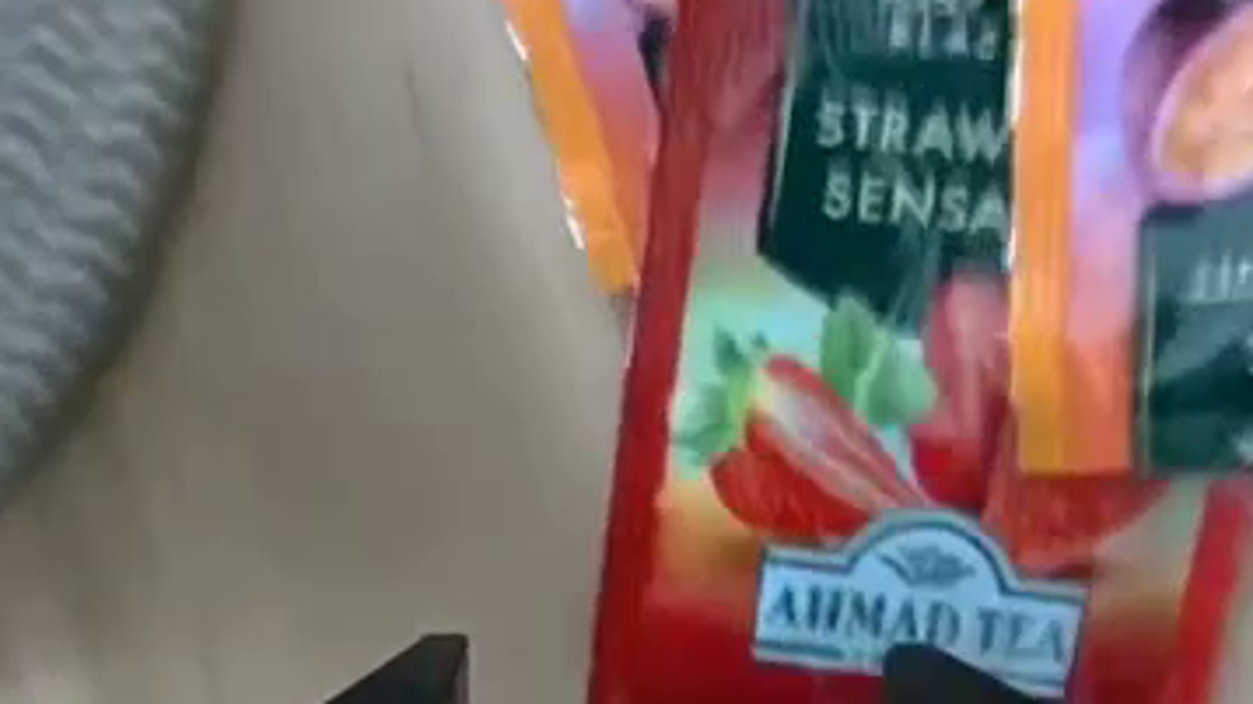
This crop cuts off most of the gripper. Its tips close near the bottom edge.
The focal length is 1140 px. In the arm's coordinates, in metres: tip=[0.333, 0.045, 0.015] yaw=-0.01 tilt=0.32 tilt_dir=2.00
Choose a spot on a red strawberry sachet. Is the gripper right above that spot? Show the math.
Red strawberry sachet: at (904, 460)
Spot straight below the gripper: (705, 677)
Error right in the picture ≈ 0.020 m
Error up in the picture ≈ 0.023 m
Picture right, in the arm's axes = (cos(yaw), sin(yaw)) = (cos(-0.01), sin(-0.01)) = (1.000, -0.010)
Picture up, in the arm's axes = (-sin(yaw), cos(yaw)) = (0.010, 1.000)
Move = error right × picture right + error up × picture up = 0.020 × (1.000, -0.010) + 0.023 × (0.010, 1.000) = (0.020, 0.023) m
Target = tip + move = (0.333, 0.045) + (0.020, 0.023) = (0.353, 0.068) m
Distance to move = √(0.020² + 0.023²) = 0.030 m
Lined up (within 0.02 m)? 0.030 ≥ 0.02, so no
